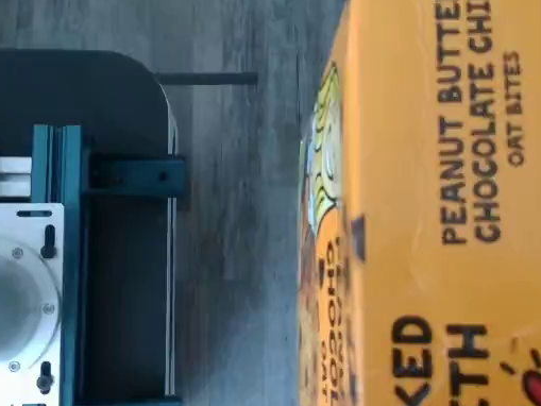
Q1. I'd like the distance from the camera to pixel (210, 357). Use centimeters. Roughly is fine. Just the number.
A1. 97

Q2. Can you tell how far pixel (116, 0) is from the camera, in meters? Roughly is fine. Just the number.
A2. 1.04

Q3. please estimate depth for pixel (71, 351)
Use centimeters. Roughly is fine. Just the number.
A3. 60

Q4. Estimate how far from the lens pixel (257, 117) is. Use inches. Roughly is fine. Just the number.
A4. 40

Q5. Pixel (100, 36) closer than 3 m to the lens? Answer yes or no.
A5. Yes.

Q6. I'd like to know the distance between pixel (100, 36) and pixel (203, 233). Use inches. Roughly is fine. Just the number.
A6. 14

